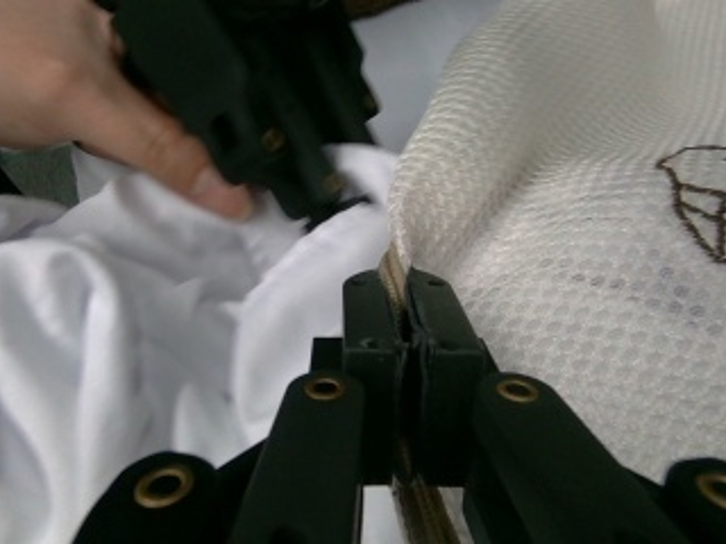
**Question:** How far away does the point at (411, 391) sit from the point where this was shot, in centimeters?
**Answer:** 8.3 cm

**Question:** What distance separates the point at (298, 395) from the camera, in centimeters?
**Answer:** 6.8 cm

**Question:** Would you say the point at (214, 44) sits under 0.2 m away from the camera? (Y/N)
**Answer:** Y

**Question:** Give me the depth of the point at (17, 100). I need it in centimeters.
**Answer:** 14.1 cm

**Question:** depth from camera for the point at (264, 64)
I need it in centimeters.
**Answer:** 12.8 cm

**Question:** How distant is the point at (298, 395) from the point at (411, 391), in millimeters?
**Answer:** 23 mm

